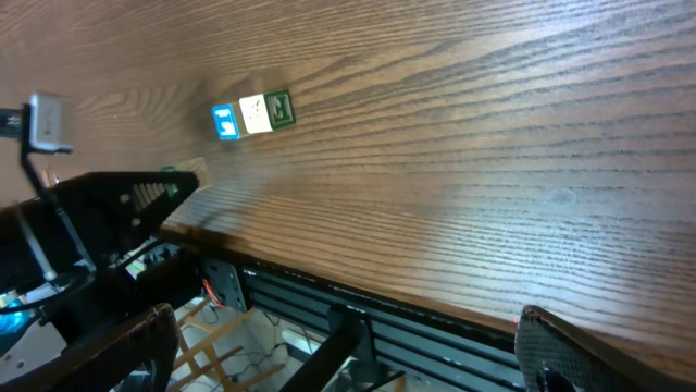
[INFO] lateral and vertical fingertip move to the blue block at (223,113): Left: 11.0 centimeters; up: 0.6 centimeters.
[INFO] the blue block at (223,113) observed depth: 31.5 centimeters.
